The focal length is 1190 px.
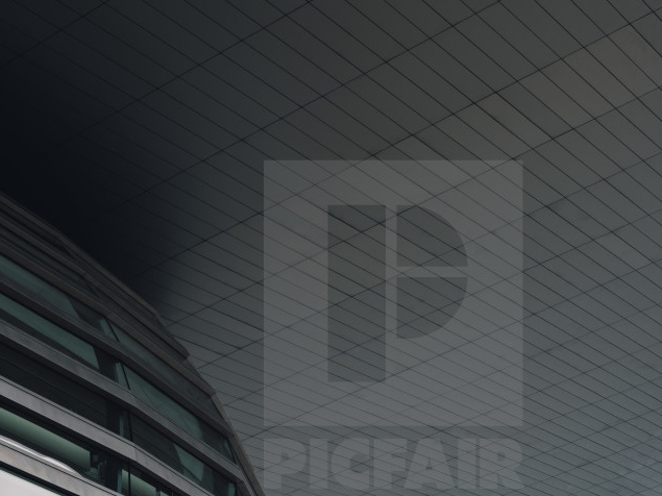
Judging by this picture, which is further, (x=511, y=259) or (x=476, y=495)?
(x=476, y=495)

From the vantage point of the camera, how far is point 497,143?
22.5 meters

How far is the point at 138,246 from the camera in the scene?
23836 millimetres

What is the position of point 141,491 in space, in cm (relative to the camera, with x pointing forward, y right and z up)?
(1759, -279, -358)

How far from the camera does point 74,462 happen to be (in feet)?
53.9

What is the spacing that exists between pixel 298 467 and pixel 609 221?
13043 millimetres

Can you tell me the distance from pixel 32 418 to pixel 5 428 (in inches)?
22.1

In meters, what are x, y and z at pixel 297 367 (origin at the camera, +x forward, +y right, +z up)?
(28.48, -0.80, -2.86)

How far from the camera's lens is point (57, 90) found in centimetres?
2038

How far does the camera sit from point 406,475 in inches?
1385

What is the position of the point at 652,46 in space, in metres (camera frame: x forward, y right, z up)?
(20.68, 5.64, 3.54)

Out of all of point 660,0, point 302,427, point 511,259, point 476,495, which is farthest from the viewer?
point 476,495

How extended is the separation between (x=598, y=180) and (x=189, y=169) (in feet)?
27.1

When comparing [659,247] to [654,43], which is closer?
[654,43]

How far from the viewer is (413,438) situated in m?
33.0

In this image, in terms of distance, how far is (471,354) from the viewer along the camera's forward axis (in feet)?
95.7

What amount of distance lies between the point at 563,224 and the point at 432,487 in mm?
14128

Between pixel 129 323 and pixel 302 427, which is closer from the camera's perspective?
pixel 129 323

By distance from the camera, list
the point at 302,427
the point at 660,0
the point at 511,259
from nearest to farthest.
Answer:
the point at 660,0
the point at 511,259
the point at 302,427

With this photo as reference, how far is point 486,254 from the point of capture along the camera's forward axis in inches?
1006

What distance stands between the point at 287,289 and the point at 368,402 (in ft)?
19.8

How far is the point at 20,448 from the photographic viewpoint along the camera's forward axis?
15.3 m

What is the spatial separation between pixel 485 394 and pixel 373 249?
8.08 metres
